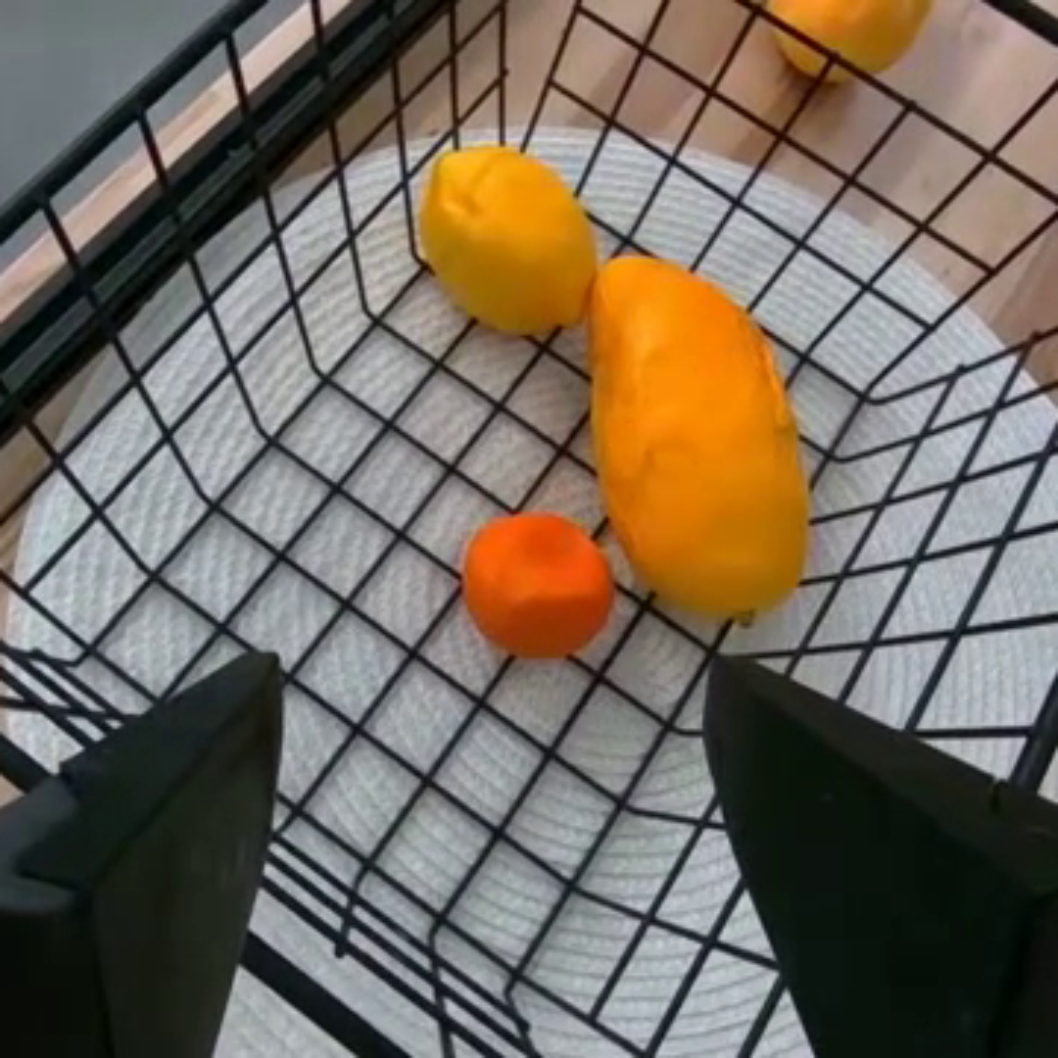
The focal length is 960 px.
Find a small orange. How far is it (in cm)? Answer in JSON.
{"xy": [539, 583], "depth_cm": 26.5}
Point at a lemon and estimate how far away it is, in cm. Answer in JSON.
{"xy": [506, 236], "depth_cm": 29.7}
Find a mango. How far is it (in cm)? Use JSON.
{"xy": [692, 430], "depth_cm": 26.3}
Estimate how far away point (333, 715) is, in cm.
28.4
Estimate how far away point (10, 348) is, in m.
0.297
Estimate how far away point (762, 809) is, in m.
0.092
